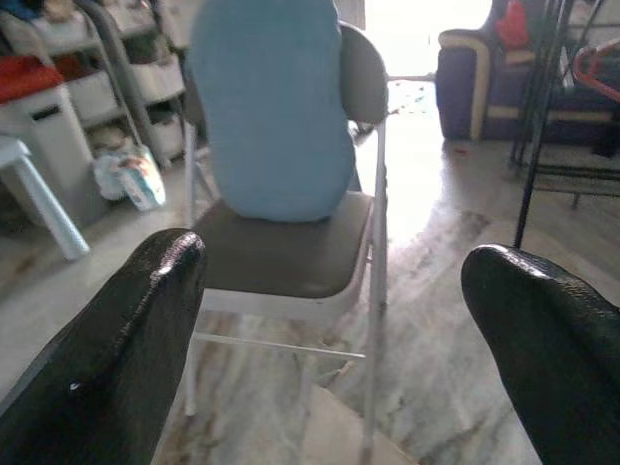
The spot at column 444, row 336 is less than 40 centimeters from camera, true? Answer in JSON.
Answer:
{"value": false}
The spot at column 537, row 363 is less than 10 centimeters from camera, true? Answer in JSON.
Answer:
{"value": true}
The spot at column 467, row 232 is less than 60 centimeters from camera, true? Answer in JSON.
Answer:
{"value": false}
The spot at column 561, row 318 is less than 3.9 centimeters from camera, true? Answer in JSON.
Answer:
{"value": false}
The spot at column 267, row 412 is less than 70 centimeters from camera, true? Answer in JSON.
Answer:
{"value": false}
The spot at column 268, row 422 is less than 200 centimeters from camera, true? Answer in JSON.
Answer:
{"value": true}
